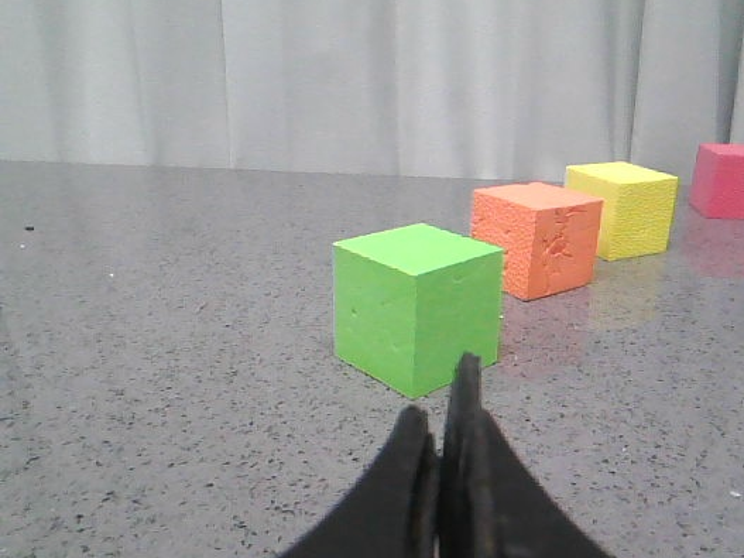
Prompt: Suppose the green cube located at (418, 288) and the orange cube located at (544, 225) swapped spots. In the image, which side of the green cube located at (418, 288) would the orange cube located at (544, 225) then be on: left or right?
[1] left
[2] right
Response: 1

Prompt: If this photo were mirrored left-to-right, would the green cube located at (418, 288) then appear to the right of the orange cube located at (544, 225)?
[1] yes
[2] no
Response: 1

